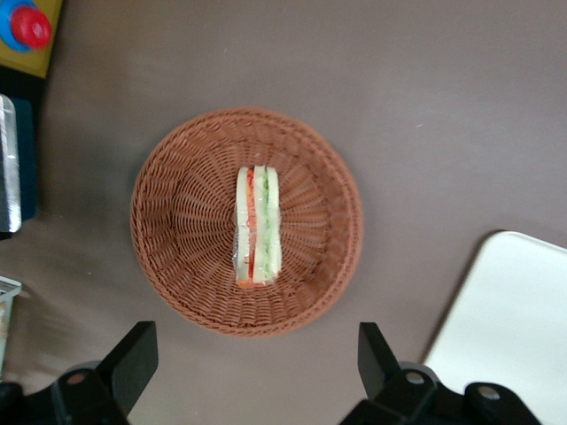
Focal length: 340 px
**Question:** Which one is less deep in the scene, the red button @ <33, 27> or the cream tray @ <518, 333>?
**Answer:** The red button, by the look of it.

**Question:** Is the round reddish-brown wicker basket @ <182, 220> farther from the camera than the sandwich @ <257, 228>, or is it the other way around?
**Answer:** The round reddish-brown wicker basket sits farther back.

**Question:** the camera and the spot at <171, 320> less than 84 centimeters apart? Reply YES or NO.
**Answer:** YES

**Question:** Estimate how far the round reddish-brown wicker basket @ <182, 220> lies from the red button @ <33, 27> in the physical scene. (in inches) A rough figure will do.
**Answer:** roughly 11 inches

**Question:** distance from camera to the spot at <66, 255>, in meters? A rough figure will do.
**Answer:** About 0.51 meters.

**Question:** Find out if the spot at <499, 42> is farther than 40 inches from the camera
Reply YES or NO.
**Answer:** NO

